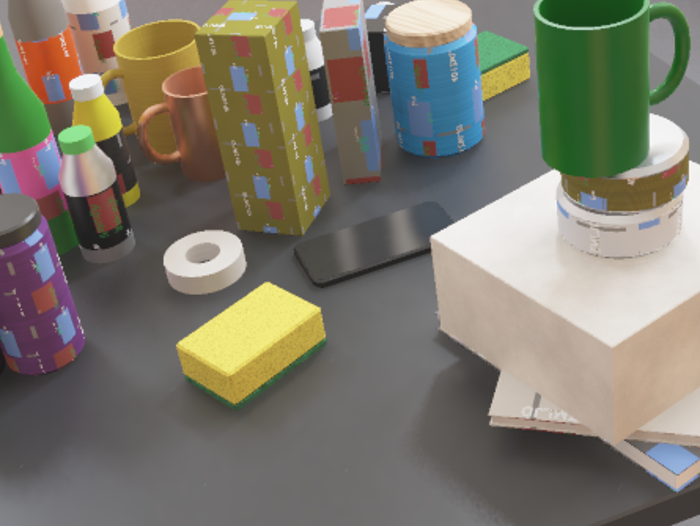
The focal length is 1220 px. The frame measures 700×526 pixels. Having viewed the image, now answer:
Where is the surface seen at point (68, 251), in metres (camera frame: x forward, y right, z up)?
(1.146, -0.266, 0.011)

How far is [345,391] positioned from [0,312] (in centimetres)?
27.9

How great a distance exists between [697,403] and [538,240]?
6.06 inches

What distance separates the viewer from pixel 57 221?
1.125 metres

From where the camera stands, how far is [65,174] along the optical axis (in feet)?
3.528

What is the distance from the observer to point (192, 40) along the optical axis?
127.9 cm

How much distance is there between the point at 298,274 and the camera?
1063mm

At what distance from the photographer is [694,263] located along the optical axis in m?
0.816

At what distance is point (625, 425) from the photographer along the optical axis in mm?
805

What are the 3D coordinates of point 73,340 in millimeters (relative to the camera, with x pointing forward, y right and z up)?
(994, -227, -64)

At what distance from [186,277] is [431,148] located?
0.284 m

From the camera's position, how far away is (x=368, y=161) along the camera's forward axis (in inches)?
45.59

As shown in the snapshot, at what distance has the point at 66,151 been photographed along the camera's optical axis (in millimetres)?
1066

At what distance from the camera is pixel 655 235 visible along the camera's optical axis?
0.820 m

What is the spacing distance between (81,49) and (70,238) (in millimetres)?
305

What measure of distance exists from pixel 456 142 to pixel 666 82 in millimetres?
383

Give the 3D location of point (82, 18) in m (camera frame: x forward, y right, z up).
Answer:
(1.325, -0.293, 0.268)
